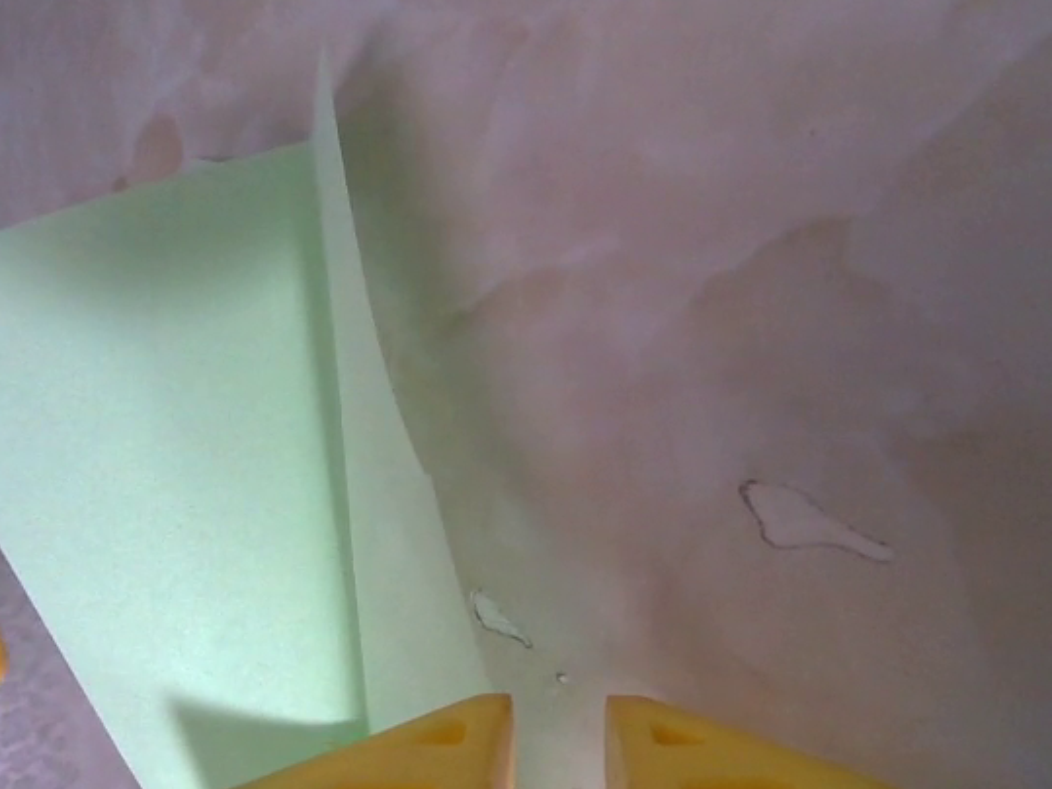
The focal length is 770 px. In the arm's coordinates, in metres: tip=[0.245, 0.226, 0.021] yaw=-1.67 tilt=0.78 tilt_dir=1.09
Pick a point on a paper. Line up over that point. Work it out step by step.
Paper: pixel (168, 424)
Where the gripper would land: (621, 697)
Offset right in the picture ≈ -0.083 m
Offset up in the picture ≈ 0.031 m
Picture right, in the arm's axes = (cos(yaw), sin(yaw)) = (cos(-1.67), sin(-1.67)) = (-0.099, -0.995)
Picture up, in the arm's axes = (-sin(yaw), cos(yaw)) = (0.995, -0.099)
Move = offset right * picture right + offset up * picture up = -0.083 * (-0.099, -0.995) + 0.031 * (0.995, -0.099) = (0.039, 0.080) m
Target = tip + move = (0.245, 0.226) + (0.039, 0.080) = (0.284, 0.306) m
Distance to move = sqrt(0.039^2 + 0.080^2) = 0.089 m
Lined up to begin with (within 0.02 m)? 0.089 >= 0.02, so no
